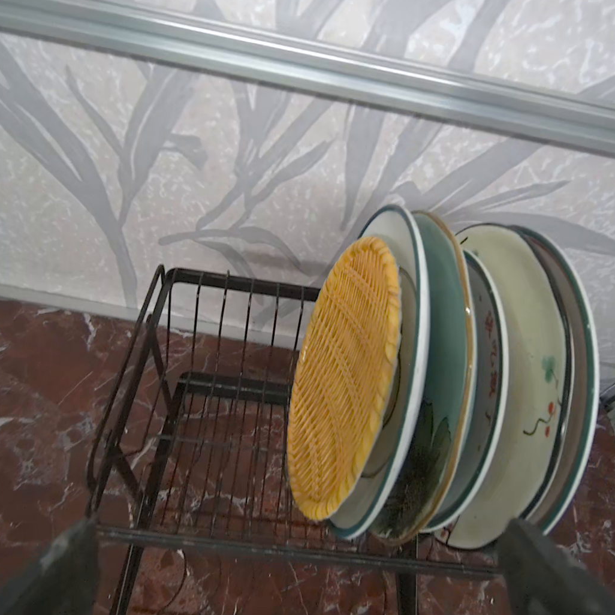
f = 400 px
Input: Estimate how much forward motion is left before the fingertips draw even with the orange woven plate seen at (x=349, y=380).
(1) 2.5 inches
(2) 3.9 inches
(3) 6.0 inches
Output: 3
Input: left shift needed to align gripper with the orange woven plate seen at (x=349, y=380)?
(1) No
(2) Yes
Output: 1
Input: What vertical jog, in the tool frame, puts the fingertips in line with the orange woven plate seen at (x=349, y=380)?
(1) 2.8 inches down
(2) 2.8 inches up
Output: 1
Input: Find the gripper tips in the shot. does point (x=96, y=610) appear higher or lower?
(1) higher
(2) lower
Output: 2
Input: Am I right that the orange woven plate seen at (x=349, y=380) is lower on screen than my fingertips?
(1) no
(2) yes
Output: 1
